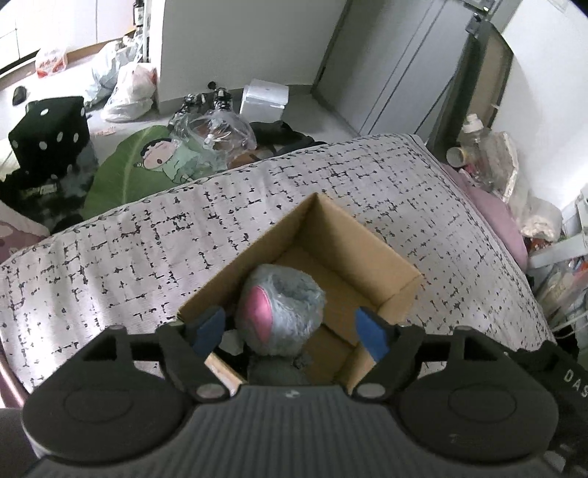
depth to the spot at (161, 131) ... 38 in
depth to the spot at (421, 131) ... 40 in
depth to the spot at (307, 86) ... 54 in
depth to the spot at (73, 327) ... 8 in
